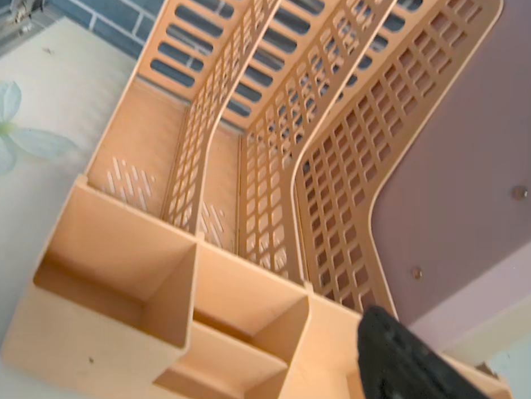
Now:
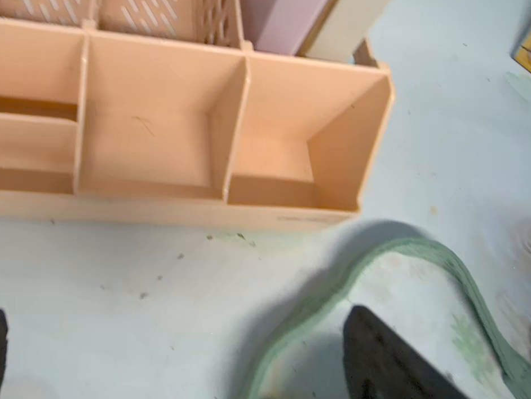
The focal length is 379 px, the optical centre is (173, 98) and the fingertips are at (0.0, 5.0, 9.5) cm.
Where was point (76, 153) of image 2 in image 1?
[285, 395]
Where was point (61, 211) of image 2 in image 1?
out of view
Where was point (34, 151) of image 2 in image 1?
[229, 376]
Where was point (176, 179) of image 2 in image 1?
out of view
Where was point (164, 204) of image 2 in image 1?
out of view
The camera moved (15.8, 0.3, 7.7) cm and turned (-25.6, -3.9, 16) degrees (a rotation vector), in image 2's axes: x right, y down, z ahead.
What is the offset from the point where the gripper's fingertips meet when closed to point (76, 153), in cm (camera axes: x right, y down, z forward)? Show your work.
Match in image 1: (285, 395)
Lens distortion: small
Without the rotation = (285, 395) rotated by (25.6, 3.9, -16) degrees = (335, 151)
Shift in x = 335 - 76 = 259 px
Pixels from centre = 335 - 173 = 162 px
Depth = (focal length * move right - pixels from centre * move ahead) / shift = (379 * 15.8 - 162 * 7.7) / 259 = (5988.2 - 1247.4) / 259 = 4740.8 / 259 = 18.3 cm
Right of the camera: about -4.7 cm
Down from the camera: about 2.4 cm
Offset = (right, down, depth) - fingertips = (-4.7, 2.4, 18.3) - (0.0, 5.0, 9.5) = (-4.7, -2.6, 8.8) cm
If I closed now, would that point be between the fingertips? no
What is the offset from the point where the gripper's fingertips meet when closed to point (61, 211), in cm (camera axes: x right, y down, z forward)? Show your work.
Match in image 1: out of view, so can't triangulate
Depth: about 20.9 cm
Right of the camera: about -6.2 cm
Down from the camera: about 5.8 cm
Offset = (right, down, depth) - fingertips = (-6.2, 5.8, 20.9) - (0.0, 5.0, 9.5) = (-6.2, 0.8, 11.4) cm
If I closed now, would that point be between the fingertips? no
